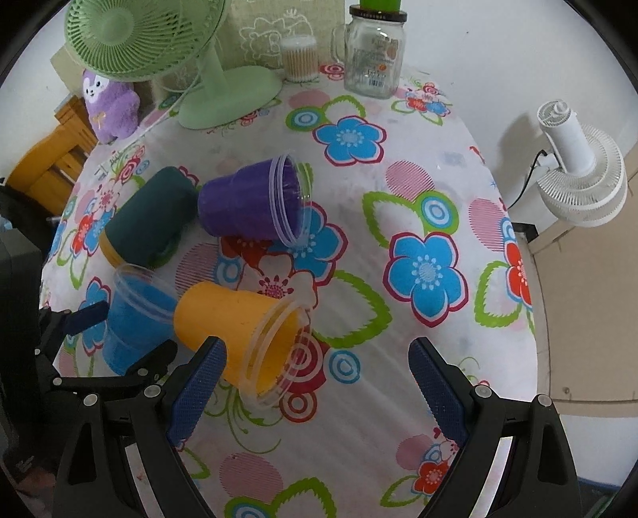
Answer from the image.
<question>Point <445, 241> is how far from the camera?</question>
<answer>About 206 mm.</answer>
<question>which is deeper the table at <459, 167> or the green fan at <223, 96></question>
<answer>The green fan.</answer>
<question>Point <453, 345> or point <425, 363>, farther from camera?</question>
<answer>Point <453, 345>.</answer>
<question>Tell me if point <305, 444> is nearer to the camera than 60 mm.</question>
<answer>No.</answer>
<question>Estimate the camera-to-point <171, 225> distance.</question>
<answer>About 201 mm.</answer>
